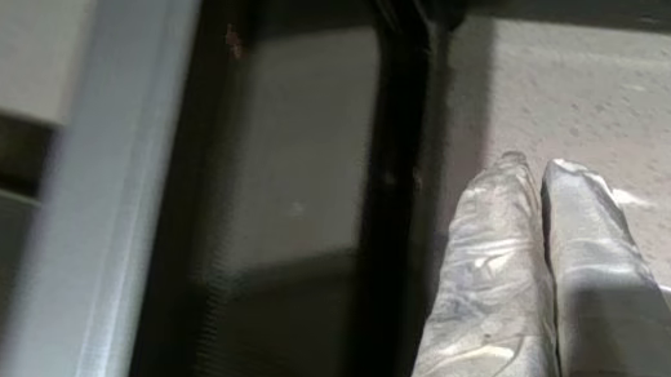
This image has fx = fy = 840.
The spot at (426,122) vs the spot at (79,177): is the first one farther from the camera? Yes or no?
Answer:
Yes.
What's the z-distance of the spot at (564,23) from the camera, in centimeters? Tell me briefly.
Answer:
Seen from the camera, the spot at (564,23) lies at a depth of 50.3 centimeters.
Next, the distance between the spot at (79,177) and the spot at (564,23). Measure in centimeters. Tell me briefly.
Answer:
The straight-line distance between the spot at (79,177) and the spot at (564,23) is 34.2 centimeters.
